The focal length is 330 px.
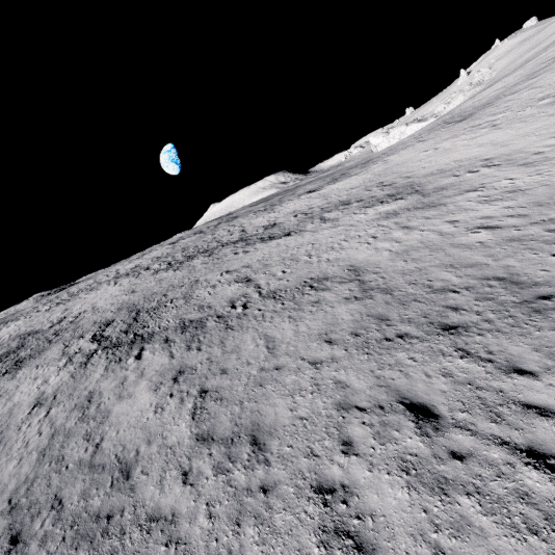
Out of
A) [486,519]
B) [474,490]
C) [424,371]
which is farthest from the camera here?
[424,371]

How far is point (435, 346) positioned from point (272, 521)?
611 centimetres

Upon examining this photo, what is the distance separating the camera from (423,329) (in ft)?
34.1

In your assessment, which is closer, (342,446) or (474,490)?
(474,490)

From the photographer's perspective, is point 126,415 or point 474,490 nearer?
point 474,490

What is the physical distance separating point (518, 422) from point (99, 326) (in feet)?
82.0

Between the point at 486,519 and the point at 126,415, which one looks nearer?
the point at 486,519

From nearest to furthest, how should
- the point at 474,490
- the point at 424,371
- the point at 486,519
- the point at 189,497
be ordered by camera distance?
1. the point at 486,519
2. the point at 474,490
3. the point at 189,497
4. the point at 424,371

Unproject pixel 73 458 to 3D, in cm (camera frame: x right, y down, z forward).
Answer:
(-666, 590, 1105)

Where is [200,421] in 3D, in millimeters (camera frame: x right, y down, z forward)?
(-2395, 4434, 10443)

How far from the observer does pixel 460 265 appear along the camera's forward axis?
1276cm

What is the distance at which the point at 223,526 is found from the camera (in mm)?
7210

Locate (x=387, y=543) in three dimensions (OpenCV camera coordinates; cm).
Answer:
(189, 458, 593)

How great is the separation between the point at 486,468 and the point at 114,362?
636 inches

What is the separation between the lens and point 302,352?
11.7 m

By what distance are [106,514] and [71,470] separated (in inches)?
116

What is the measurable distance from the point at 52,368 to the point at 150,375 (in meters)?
9.62

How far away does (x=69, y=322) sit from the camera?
100ft

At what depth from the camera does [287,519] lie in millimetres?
6879

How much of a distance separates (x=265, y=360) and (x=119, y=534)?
6.08m

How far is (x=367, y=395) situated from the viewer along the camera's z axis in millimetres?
8963

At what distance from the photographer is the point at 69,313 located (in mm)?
36128

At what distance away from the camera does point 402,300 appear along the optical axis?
12213mm
